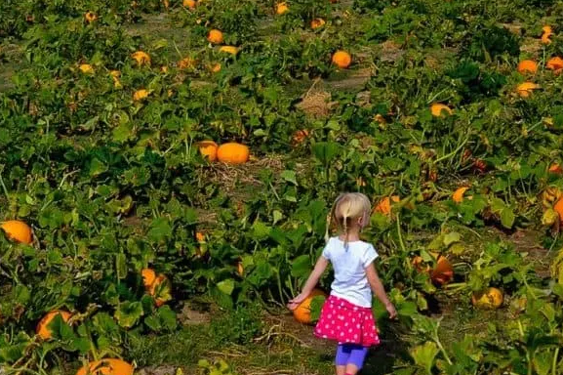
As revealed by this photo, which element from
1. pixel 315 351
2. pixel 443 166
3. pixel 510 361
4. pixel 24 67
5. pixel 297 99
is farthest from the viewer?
pixel 24 67

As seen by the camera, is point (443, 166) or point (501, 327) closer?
point (501, 327)

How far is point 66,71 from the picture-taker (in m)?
9.69

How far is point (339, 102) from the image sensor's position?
27.5 feet

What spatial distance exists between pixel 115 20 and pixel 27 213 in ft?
21.2

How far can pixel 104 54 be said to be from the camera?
10.4 meters

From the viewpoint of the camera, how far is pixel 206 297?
553 centimetres

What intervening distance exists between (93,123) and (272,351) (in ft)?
12.3

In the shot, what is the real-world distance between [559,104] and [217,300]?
427cm

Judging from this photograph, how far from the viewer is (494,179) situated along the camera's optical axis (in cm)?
698

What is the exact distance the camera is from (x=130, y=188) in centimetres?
686

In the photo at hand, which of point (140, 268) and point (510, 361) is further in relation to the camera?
point (140, 268)

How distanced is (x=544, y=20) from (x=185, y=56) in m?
5.09

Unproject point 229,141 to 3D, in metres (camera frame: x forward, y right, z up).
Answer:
(8.07, -0.43, 0.39)

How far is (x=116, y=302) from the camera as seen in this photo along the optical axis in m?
4.95

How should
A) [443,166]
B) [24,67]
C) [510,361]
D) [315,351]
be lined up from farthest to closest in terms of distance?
[24,67], [443,166], [315,351], [510,361]

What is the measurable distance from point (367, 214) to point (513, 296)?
1.17m

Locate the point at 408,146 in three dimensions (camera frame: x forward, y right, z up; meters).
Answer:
(7.33, 0.96, 0.31)

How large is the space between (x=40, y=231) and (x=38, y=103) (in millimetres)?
2687

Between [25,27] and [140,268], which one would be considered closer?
[140,268]

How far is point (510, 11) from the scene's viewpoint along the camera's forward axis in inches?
509

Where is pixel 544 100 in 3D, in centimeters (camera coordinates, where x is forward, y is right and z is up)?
(837, 227, 75)

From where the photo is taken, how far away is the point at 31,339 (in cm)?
456
